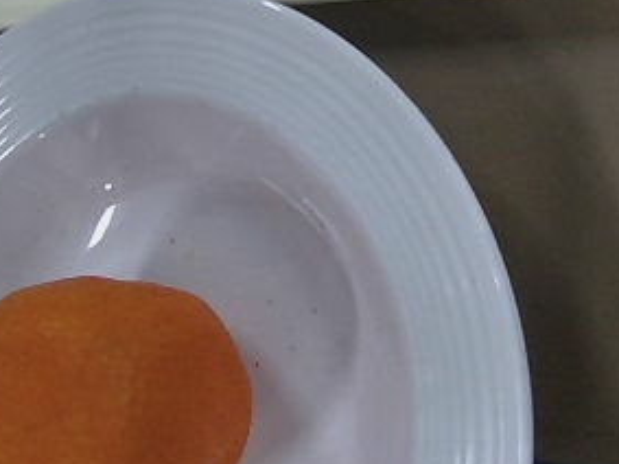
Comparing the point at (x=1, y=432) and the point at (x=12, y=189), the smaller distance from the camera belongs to the point at (x=1, y=432).
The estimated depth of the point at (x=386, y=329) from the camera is 25 cm.
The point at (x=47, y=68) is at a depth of 29 cm.
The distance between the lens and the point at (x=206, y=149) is 28 cm.
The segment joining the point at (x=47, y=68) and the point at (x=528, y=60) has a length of 13 cm.
